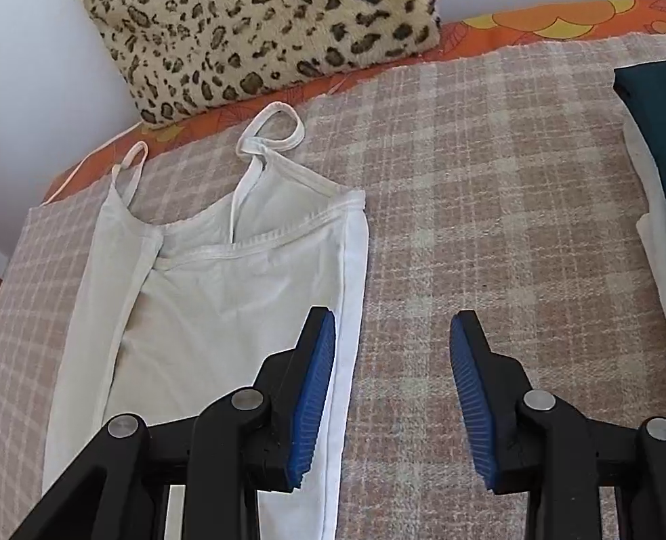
Q1. what depth is point (371,149) at
A: 7 cm B: 26 cm C: 14 cm
A1. B

Q2. How far away does point (508,412) sit from the point where this was shot?
A: 8 cm B: 33 cm C: 16 cm
A2. A

Q3. what depth is point (272,339) at
A: 90 cm B: 11 cm C: 22 cm D: 45 cm
A3. C

Q4. Note to self: check how much farther point (76,219) is from the camera than point (448,95).
A: 42 cm B: 20 cm C: 88 cm D: 9 cm
A4. B

Q5. depth from camera for point (616,274)
A: 16 cm B: 33 cm
A5. A

Q6. Looking at this photo, what's the depth of point (482,264)?
A: 19 cm B: 30 cm
A6. A

Q7. Estimate the distance that separates point (272,339) and point (508,412).
A: 75 cm B: 8 cm C: 16 cm D: 35 cm
A7. C

